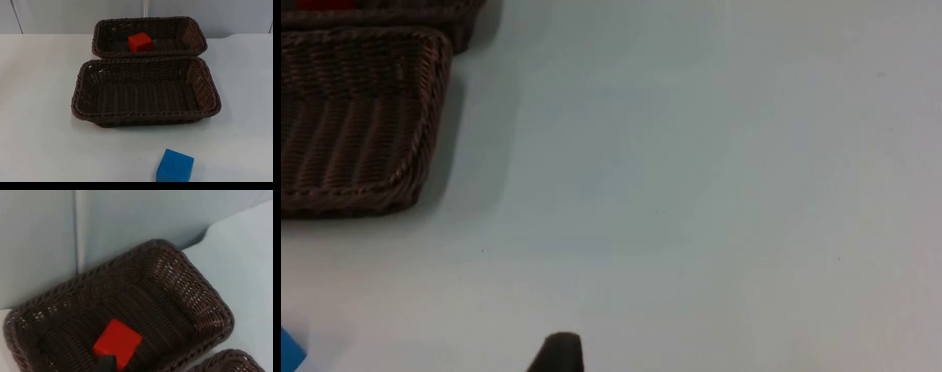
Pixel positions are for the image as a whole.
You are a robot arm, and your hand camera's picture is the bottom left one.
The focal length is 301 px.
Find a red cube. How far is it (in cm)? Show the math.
Location: (117, 343)
Edge pixels: (102, 333), (133, 354)
Apparent span = √((133 − 102)² + (354 − 333)²) = 37 px
Actual span ≈ 5.0 cm
Depth = focal length × actual span / apparent span = 301 × 5.0 / 37 = 40.7 cm
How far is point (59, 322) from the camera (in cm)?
46.0
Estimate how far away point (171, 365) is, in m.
0.398
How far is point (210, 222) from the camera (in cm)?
59.6
